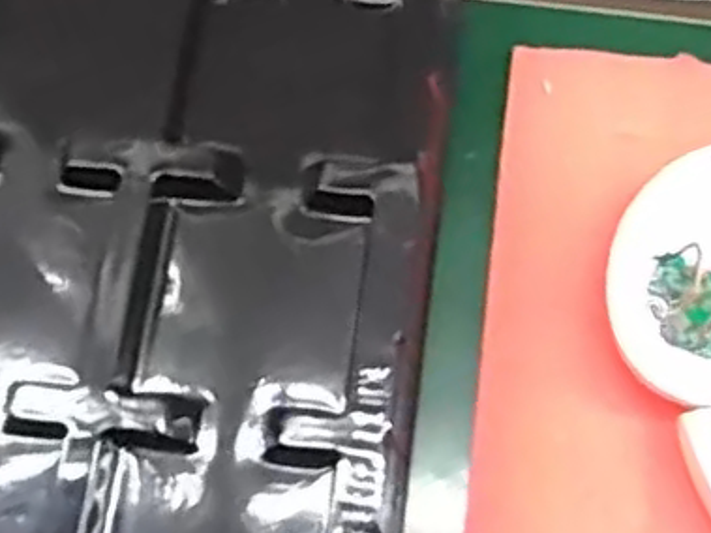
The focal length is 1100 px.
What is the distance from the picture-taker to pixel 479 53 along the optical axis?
1.449 feet

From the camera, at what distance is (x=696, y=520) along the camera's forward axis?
1.225 ft

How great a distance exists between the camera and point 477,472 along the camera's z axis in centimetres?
39.1

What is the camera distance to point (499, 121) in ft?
1.427

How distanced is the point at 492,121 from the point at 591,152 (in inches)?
1.62

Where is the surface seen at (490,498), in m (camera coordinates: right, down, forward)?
(0.048, 0.082, 0.387)

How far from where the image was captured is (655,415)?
38.7cm

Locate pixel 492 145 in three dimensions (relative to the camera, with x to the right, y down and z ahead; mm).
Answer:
(54, -48, 433)

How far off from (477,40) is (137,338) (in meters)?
0.178

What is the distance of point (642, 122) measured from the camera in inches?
16.87

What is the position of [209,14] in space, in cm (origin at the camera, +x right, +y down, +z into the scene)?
(-5.4, -9.5, 43.1)

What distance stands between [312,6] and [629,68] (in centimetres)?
12.6

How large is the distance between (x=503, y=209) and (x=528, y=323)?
0.046 metres

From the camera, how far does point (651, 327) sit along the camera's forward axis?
15.35 inches

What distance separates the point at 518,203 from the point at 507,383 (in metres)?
0.071

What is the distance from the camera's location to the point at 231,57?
43.9cm

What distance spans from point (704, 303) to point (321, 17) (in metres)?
0.180

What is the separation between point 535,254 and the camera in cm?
41.3
